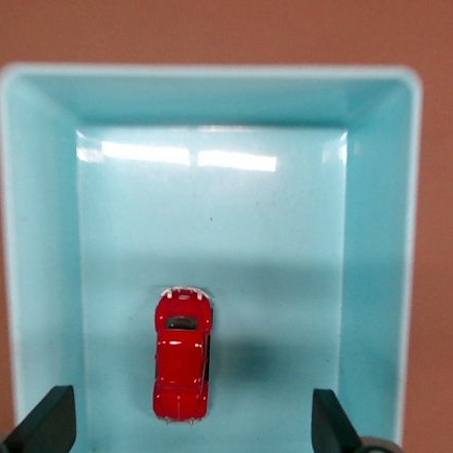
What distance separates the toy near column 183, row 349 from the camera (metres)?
Around 0.30 metres

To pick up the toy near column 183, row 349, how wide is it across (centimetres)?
Around 4 centimetres

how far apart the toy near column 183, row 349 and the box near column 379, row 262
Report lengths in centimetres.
Around 15 centimetres

